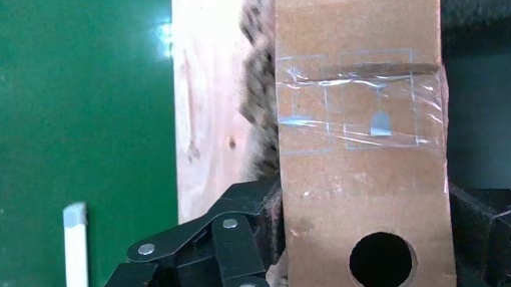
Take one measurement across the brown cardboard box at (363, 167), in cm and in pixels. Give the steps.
Actual size ~ 5.2 cm
Edges: (282, 172), (445, 163)
Size in the image = sqrt((445 - 282)**2 + (172 - 163)**2) = 163 px
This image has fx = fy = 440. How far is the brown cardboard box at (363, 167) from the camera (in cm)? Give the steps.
Depth = focal length * actual size / size in the image = 440 * 5.2 / 163 = 14.0 cm
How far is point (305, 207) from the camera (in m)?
0.142
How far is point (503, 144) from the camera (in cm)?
37.5
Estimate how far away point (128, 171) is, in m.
0.448
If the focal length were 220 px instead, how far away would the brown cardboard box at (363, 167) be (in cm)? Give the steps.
Depth = focal length * actual size / size in the image = 220 * 5.2 / 163 = 7.0 cm
